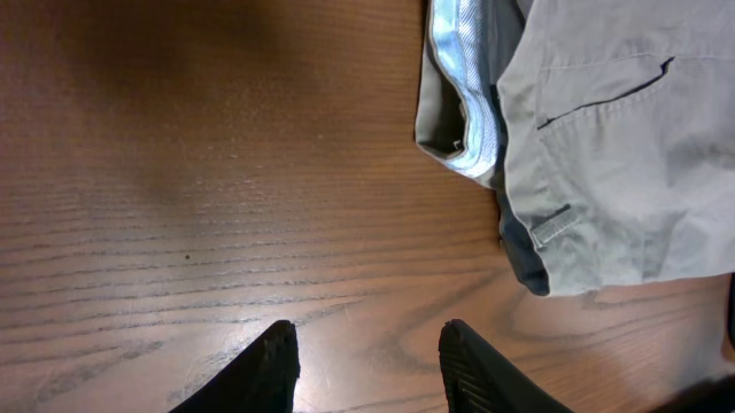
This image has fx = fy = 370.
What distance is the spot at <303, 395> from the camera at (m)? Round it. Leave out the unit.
0.22
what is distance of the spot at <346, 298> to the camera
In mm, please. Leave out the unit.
225
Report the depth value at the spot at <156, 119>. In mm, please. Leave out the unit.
172
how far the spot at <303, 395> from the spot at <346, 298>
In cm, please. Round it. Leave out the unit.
6
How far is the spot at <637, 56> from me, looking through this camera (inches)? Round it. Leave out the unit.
12
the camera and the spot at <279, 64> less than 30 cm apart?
yes
